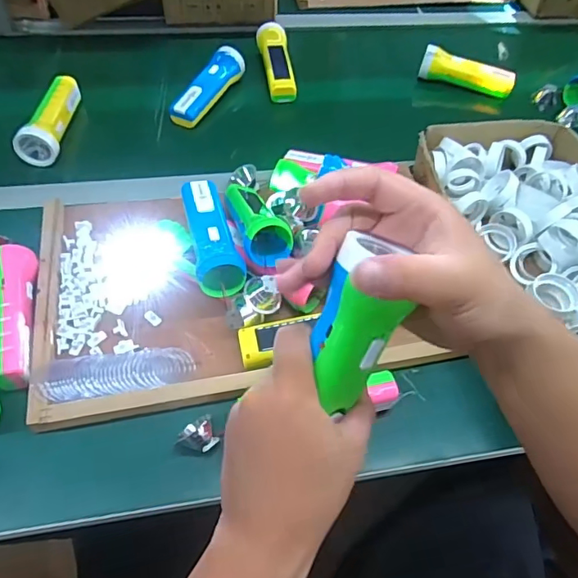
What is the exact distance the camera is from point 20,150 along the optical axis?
688 millimetres

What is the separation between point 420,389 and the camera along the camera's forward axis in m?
0.530

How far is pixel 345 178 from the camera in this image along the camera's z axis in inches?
10.47

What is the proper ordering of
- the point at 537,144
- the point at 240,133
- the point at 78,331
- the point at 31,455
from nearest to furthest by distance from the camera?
1. the point at 31,455
2. the point at 78,331
3. the point at 537,144
4. the point at 240,133

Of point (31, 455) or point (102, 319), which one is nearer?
point (31, 455)

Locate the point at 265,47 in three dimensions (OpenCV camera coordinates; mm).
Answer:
(-39, -413, 864)

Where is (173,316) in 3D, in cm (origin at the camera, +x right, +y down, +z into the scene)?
(-12.8, 3.1, 56.0)

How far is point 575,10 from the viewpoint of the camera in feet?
3.313

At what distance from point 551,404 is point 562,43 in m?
1.066

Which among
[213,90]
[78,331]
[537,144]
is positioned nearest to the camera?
[78,331]

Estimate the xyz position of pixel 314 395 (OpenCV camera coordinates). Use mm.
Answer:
(15, 59, 278)

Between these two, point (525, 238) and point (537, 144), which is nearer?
point (525, 238)

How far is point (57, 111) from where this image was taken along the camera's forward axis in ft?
2.384

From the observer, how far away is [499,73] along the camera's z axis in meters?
0.839

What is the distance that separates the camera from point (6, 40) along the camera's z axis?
0.930 m

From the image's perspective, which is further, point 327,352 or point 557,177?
point 557,177

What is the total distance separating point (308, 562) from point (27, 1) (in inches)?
41.22

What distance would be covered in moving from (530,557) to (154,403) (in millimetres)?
420

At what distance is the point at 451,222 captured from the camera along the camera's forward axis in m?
0.266

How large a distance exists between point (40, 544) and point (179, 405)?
44.6cm

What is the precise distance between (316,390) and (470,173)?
1.548 feet

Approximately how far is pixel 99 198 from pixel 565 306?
58.8 centimetres

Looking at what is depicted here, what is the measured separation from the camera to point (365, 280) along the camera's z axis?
0.788ft
